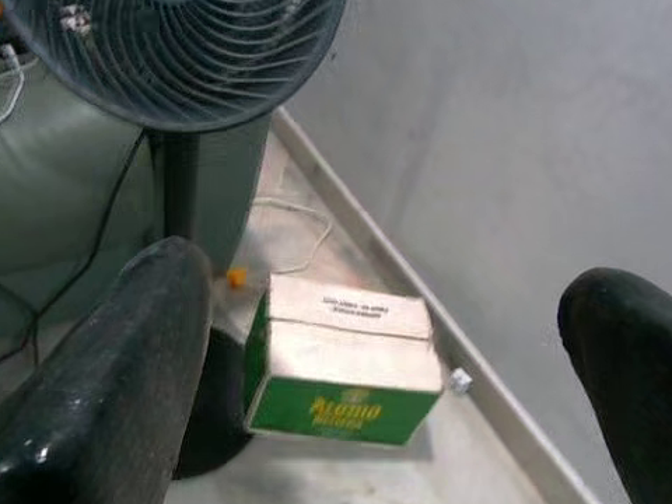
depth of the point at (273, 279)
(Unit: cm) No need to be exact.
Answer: About 91 centimeters.
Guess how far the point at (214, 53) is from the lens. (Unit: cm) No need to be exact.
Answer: About 44 centimeters.
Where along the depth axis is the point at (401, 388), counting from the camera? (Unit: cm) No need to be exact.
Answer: About 84 centimeters.
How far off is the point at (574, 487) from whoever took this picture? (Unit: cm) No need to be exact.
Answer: About 87 centimeters.
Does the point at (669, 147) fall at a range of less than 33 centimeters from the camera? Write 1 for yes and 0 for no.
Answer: 0
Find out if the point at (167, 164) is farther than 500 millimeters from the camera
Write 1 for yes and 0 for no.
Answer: 1
